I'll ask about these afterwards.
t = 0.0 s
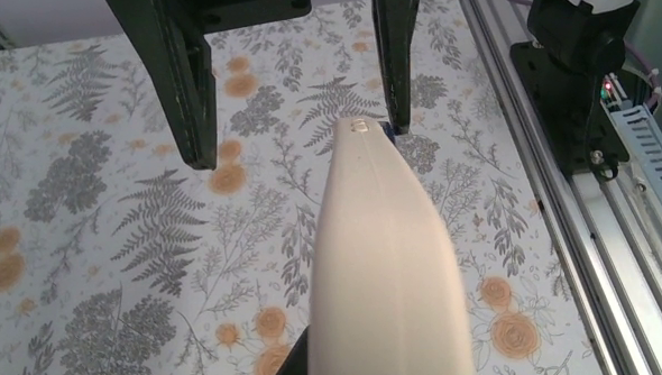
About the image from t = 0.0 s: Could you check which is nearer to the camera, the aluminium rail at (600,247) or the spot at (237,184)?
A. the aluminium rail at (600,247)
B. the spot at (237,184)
A
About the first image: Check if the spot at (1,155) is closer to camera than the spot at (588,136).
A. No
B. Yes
A
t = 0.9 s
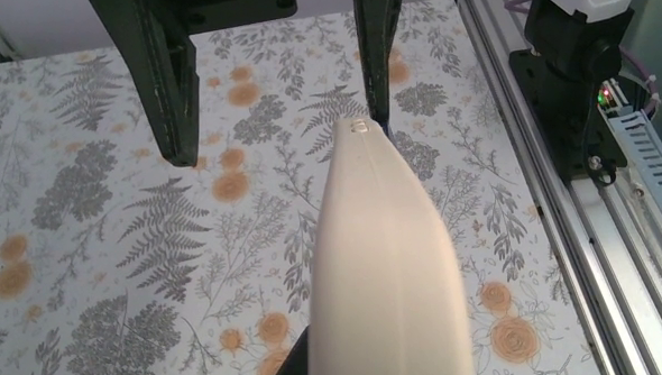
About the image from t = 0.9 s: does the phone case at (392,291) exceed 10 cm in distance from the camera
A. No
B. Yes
A
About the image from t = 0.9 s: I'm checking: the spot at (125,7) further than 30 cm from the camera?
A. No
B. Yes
A
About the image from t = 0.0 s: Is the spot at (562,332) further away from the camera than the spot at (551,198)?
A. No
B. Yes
A
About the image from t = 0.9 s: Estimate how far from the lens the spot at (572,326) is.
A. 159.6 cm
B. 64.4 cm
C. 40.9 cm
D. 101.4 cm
C
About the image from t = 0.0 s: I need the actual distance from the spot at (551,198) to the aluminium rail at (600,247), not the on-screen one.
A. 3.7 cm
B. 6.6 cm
B
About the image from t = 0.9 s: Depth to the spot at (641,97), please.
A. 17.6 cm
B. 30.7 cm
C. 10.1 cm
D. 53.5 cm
D
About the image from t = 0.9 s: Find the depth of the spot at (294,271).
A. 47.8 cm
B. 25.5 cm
A
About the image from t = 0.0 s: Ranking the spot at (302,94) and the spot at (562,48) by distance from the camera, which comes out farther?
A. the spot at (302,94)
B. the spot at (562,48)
A
